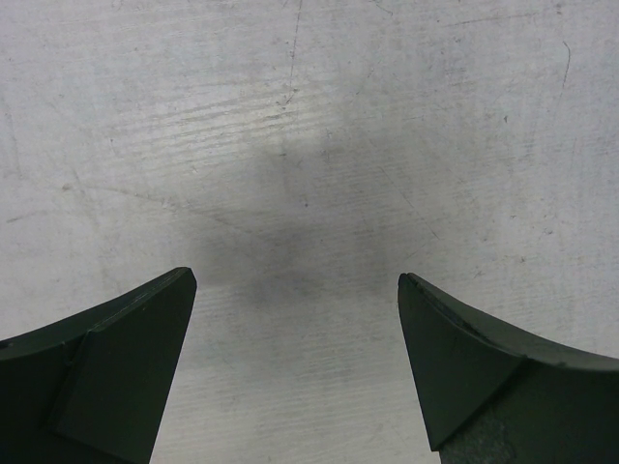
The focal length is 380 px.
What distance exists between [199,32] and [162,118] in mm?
41

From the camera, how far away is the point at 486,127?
0.185 m

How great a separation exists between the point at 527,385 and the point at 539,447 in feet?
0.035

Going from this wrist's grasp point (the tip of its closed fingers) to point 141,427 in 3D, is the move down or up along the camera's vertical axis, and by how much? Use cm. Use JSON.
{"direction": "down", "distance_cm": 3.6}

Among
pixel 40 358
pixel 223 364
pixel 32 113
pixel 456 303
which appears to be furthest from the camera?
pixel 223 364

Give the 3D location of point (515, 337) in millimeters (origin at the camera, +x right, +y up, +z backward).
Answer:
(46, -22, -83)

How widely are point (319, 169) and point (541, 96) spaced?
114 mm

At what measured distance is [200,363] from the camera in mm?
203

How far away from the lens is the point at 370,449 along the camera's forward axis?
0.222m

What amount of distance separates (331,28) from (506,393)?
0.531 feet

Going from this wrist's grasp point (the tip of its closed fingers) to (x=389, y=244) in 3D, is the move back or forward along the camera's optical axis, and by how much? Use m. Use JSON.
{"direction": "forward", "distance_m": 0.046}

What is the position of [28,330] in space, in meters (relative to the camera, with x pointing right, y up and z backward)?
(-0.143, -0.048, -0.192)

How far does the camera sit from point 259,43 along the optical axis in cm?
17.0

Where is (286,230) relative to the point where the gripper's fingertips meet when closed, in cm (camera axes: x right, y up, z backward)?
(-0.5, 2.0, -4.0)

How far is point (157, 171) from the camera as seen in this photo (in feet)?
0.588

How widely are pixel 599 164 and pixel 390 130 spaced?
112mm

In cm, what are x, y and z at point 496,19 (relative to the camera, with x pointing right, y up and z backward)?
(8.8, 10.1, -17.5)

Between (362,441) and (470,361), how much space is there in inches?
6.51

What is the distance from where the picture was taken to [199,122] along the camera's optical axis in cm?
17.6

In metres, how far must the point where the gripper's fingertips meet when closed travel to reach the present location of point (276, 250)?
0.045

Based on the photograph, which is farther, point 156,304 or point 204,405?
point 204,405

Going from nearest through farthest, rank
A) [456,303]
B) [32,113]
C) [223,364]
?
[456,303]
[32,113]
[223,364]

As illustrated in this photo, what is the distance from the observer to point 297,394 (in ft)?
0.691

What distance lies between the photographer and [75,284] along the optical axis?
18.8 centimetres

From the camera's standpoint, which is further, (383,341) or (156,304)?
(383,341)

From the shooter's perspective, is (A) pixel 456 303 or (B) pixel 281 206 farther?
(B) pixel 281 206

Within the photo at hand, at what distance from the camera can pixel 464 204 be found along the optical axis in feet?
0.634
